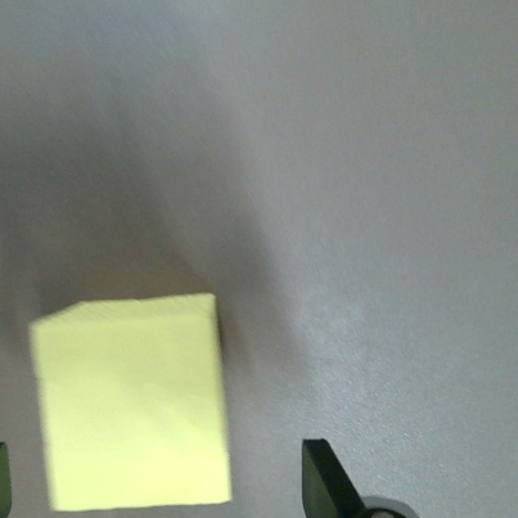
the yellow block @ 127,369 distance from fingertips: 0.029 metres.
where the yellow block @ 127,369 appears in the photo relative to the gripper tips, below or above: Above.
